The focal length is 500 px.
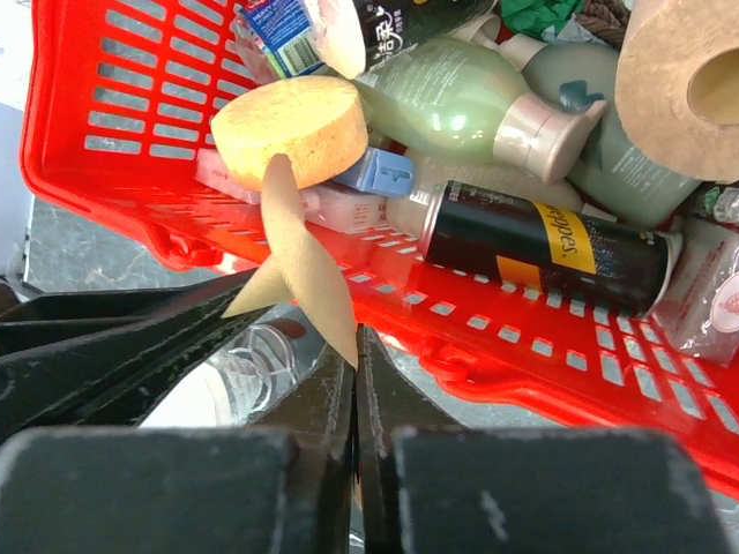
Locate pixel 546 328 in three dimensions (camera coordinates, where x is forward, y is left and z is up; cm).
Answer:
(25.7, -9.1, -2.6)

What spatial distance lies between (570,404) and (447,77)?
23.5 centimetres

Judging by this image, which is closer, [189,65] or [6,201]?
[189,65]

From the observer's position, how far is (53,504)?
0.03 m

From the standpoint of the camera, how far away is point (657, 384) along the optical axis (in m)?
0.22

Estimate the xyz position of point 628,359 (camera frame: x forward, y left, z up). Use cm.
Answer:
(24.2, -12.6, -4.0)

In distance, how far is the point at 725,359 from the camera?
26.3 cm

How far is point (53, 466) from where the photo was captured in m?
0.03

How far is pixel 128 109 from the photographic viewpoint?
1.125 ft

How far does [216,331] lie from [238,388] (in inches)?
6.84

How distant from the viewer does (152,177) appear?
36.7cm

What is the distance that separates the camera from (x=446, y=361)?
20.1 centimetres

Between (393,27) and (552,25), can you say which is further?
(552,25)

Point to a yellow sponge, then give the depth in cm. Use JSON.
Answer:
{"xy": [291, 129], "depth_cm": 31.2}

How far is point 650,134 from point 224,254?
23.7 centimetres

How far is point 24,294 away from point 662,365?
2.587ft

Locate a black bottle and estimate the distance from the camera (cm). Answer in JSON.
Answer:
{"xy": [544, 242], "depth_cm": 29.9}

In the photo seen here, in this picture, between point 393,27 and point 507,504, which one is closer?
point 507,504

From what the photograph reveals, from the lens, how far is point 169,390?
5.33 inches
